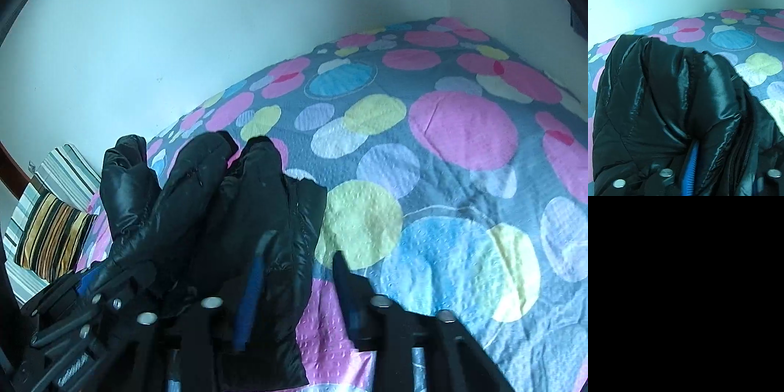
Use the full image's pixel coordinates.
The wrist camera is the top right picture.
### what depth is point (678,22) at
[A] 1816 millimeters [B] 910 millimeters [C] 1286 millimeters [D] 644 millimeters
D

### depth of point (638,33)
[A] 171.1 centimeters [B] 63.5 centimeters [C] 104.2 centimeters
B

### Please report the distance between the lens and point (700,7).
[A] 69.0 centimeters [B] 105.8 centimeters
A

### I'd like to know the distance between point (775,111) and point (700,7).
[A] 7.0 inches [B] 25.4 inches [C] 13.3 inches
B

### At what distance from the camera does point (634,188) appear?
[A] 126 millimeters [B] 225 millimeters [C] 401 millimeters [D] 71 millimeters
D

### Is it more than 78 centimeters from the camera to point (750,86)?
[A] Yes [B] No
B

